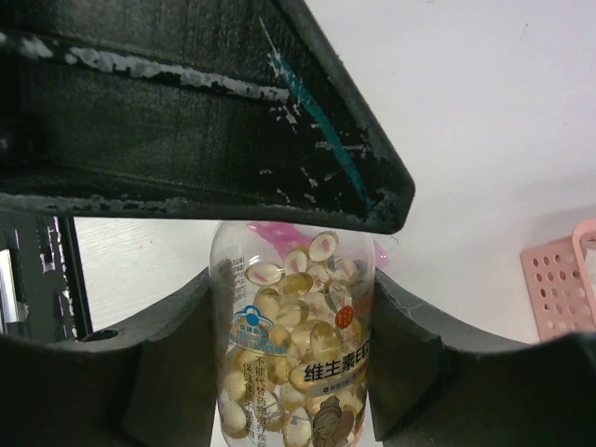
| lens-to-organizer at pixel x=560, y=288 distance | 32.5 cm. |
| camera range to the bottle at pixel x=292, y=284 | 9.3 cm. |
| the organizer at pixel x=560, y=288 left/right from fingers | 23.9 cm to the right. |
